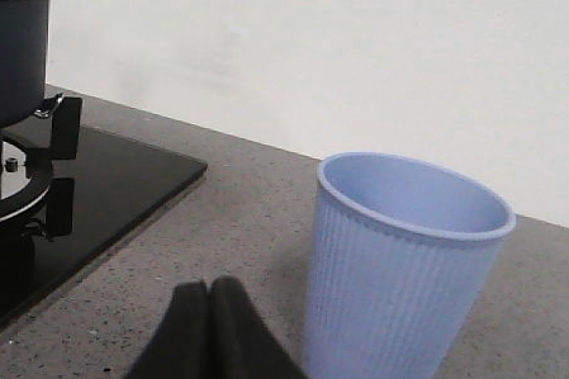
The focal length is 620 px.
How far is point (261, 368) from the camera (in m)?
0.078
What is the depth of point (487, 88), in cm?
53.2
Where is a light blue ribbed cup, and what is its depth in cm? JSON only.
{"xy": [411, 233], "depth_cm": 23.5}
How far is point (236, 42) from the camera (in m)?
0.605
